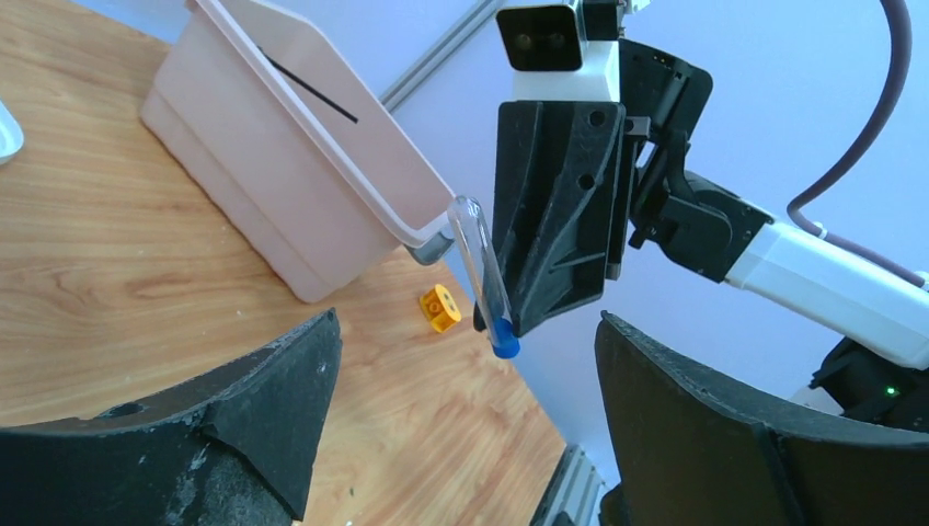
To bring the pink bin at (308, 164) to the tiny blue-capped tube, should the robot move it toward the left or the right side of the image? Answer in JSON. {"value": "right"}
Direction check: does moving the blue cap at (507, 345) to the pink bin at (308, 164) mean going left or right in the image? Answer in JSON. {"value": "left"}
To get the pink bin at (308, 164) to the tiny blue-capped tube, which way does it have to go in the frame: down or up? Answer in JSON. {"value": "down"}
would the pink bin at (308, 164) travel farther from the camera or closer to it on its way to the blue cap at (507, 345)? Answer in JSON. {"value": "closer"}
If the robot picked up the tiny blue-capped tube and set it down at the pink bin at (308, 164), would the object move farther from the camera or closer to the camera? Answer in JSON. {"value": "farther"}
